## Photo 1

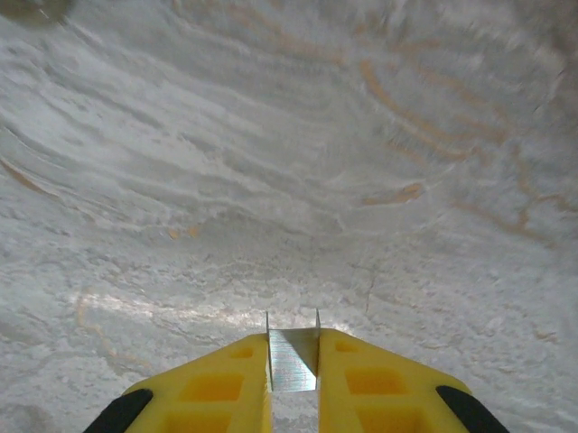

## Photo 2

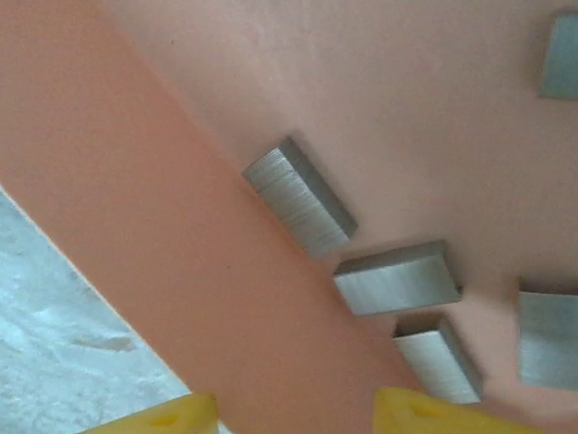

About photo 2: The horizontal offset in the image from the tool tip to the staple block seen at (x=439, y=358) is 3.6 cm right.
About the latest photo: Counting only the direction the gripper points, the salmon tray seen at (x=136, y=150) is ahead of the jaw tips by 3.4 cm.
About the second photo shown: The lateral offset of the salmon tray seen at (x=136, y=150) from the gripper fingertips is 3.4 cm left.
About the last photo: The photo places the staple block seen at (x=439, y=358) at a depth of 12.1 cm.
